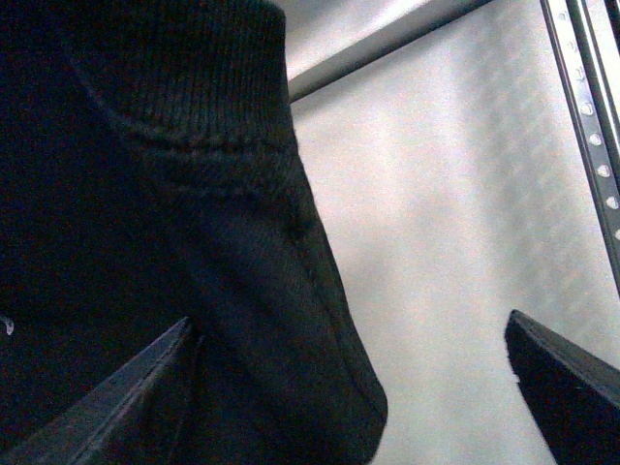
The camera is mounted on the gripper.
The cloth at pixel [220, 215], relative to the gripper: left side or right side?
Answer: left
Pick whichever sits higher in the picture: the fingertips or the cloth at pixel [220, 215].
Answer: the cloth at pixel [220, 215]
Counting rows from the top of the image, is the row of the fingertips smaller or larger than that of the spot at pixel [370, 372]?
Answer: smaller
